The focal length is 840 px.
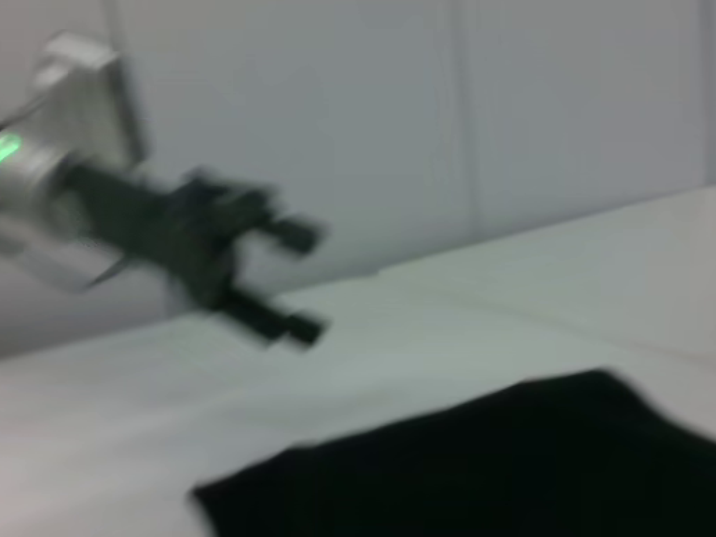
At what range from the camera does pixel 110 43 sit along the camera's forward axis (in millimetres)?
827

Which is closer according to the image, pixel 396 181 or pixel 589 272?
pixel 589 272

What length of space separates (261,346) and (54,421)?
0.19m

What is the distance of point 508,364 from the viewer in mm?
615

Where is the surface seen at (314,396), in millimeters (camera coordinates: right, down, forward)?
(-31, 91, 599)

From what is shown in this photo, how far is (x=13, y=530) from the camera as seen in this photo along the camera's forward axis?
456mm

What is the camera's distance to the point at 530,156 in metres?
1.08

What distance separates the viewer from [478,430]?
0.50 metres

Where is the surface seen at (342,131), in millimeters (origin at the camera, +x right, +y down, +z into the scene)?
(-18, -156, 955)

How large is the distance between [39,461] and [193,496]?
138 millimetres

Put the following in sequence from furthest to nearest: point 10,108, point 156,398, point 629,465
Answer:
point 10,108
point 156,398
point 629,465

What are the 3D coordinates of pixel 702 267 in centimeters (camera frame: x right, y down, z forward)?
(33.4, -0.1, 82.8)

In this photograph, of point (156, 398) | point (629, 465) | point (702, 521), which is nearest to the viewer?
point (702, 521)

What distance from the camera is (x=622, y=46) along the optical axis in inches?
43.72

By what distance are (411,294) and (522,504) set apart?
0.46 meters

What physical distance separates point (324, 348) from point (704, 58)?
748 millimetres

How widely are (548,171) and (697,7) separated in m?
0.31

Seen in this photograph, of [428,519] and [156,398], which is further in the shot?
[156,398]

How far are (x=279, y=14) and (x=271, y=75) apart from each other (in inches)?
2.52

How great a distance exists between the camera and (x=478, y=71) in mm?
1021

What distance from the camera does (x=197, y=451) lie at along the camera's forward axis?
531mm

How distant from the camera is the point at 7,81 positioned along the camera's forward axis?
79.2 centimetres

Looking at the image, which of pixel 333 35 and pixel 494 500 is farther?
pixel 333 35
